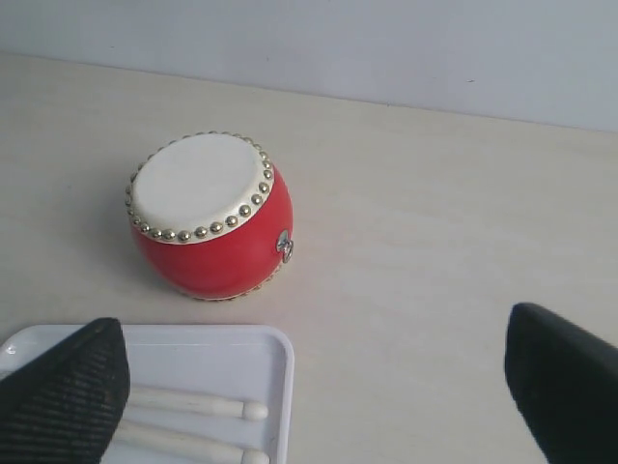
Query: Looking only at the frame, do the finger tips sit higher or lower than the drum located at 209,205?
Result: Lower
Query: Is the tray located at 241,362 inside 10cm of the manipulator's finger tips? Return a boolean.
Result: False
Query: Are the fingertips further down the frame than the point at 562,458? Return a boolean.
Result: False
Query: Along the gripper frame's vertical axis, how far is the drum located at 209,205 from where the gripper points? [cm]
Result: 5.0cm down
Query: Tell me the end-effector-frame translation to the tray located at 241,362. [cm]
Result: 5.3cm left; 17.9cm down; 22.6cm forward
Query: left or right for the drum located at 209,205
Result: Left
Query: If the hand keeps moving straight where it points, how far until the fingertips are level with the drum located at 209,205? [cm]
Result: 24.7cm
